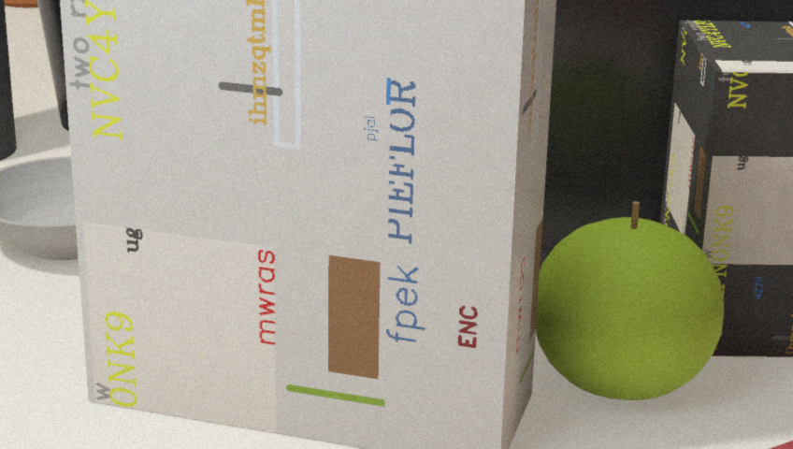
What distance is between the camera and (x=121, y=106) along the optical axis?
1.648 feet

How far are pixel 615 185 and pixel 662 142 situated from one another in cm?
2.8

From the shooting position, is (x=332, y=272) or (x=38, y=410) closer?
(x=332, y=272)

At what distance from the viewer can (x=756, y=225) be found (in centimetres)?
57.6

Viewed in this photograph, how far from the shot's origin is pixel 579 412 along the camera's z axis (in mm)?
554

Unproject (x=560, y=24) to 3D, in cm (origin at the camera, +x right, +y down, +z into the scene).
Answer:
(7.1, -8.6, 62.9)

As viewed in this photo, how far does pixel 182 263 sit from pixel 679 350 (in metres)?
0.182

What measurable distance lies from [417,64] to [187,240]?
11.0 cm

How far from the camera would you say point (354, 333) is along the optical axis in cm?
50.9

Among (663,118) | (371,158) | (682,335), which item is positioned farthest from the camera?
(663,118)

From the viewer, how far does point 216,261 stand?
1.688 feet

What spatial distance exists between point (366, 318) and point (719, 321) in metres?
0.137

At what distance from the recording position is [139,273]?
525mm

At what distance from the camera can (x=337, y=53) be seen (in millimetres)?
473

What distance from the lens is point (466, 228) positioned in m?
0.483

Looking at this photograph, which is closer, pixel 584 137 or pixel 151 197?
pixel 151 197

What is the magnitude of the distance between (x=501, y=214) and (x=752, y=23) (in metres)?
0.198

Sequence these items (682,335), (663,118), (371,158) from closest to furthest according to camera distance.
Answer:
(371,158), (682,335), (663,118)

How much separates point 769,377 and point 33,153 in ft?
1.404

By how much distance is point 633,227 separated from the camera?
1.795 ft

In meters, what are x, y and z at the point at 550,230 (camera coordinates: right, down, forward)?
(0.070, 0.003, 0.666)

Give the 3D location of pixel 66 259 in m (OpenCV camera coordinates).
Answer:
(-0.152, 0.016, 0.673)
